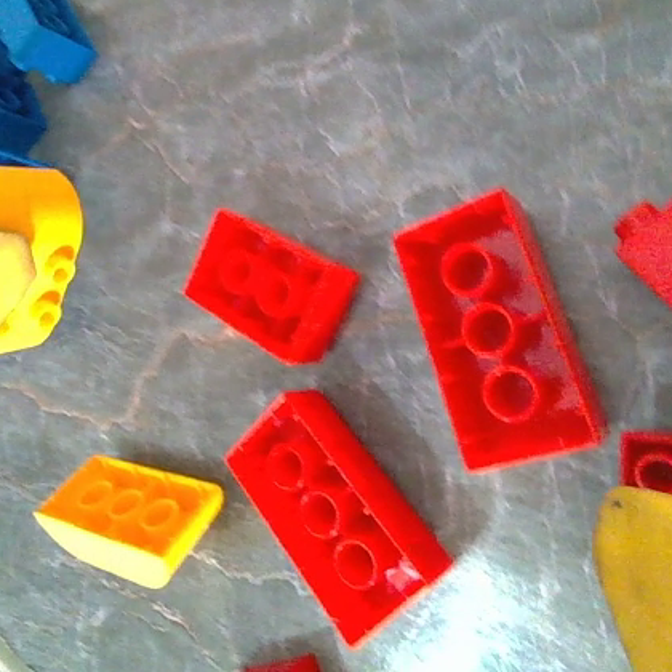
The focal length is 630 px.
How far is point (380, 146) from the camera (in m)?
0.198
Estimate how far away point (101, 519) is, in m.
0.213
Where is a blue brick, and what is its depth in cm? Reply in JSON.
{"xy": [45, 39], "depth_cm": 26.3}
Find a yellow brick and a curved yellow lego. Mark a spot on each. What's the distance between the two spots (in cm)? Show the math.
Yellow brick: pixel (128, 519), depth ~ 20.9 cm
Curved yellow lego: pixel (32, 204), depth ~ 17.8 cm
Offset across the image ~ 10.4 cm
Depth offset = 20.9 - 17.8 = 3.1 cm
Distance = sqrt(offset across the image**2 + depth offset**2) = sqrt(10.4**2 + 3.1**2) = 10.9 cm
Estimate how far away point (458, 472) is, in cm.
17.5
